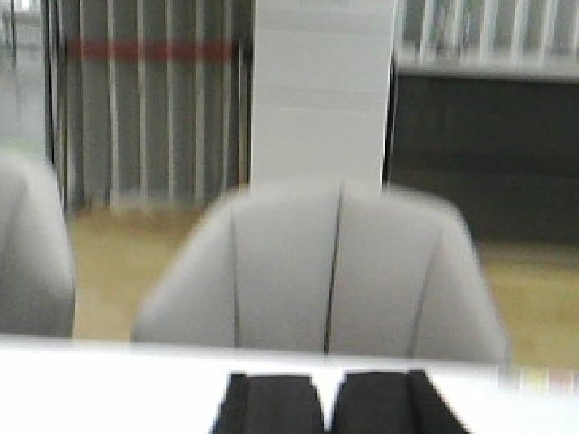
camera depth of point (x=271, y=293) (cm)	106
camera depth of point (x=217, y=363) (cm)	89
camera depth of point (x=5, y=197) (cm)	119
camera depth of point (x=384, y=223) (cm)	105
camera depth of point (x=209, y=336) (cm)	103
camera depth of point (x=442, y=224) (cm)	102
